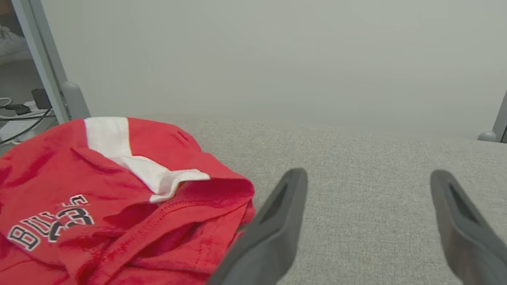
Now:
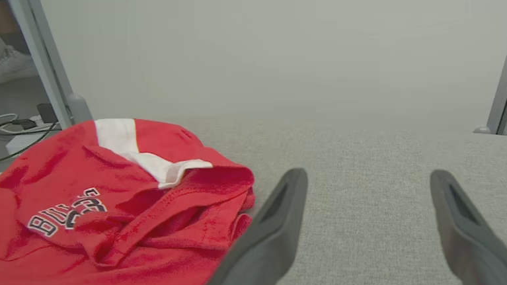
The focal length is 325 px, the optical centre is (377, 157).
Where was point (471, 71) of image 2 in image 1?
[480, 74]
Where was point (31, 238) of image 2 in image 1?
[11, 249]
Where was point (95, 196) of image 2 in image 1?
[82, 204]
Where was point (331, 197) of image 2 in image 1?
[336, 211]
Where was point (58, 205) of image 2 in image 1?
[42, 213]
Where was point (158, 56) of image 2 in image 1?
[156, 46]
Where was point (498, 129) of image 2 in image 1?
[504, 135]
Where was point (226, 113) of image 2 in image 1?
[225, 107]
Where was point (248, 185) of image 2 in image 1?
[248, 197]
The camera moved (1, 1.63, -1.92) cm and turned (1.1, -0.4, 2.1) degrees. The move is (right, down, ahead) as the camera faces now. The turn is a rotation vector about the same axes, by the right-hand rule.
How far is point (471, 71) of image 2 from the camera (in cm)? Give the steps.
Same point in image 1: (480, 74)
Lens distortion: small
With the camera's turn undone = (480, 74) rotated by (-1.1, 0.4, -2.1) degrees = (479, 77)
Parallax in x = 479 - 471 = 8 px, too small to triangulate
Depth ≈ 68.4 cm
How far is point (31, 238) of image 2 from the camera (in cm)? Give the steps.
Same point in image 1: (11, 249)
Lens distortion: too large to triangulate
Depth ≈ 22.2 cm
